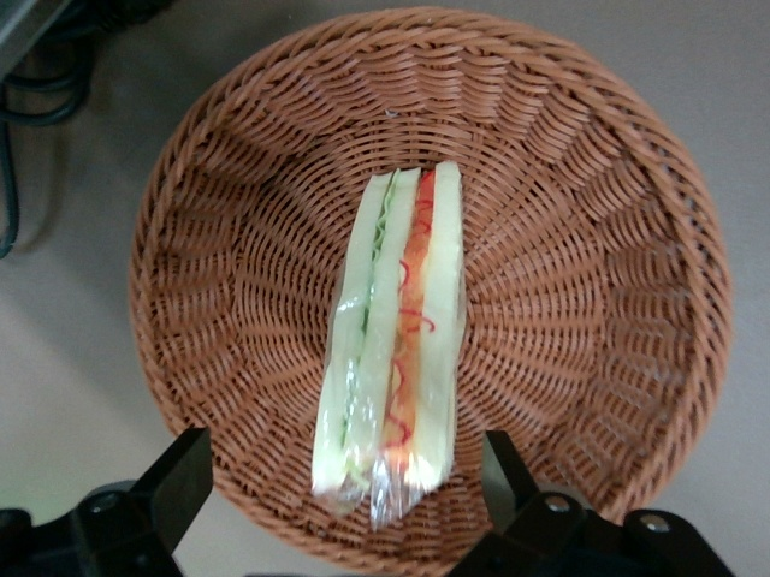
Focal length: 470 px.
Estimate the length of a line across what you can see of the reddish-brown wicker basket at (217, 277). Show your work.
Real size ≈ 29.0 cm
Opposite edges: (144, 375), (708, 196)
Size in the image = √((708 - 144)² + (375 - 196)²) = 592 px
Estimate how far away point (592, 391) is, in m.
0.257
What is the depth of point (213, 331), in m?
0.283
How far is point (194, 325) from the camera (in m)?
0.273
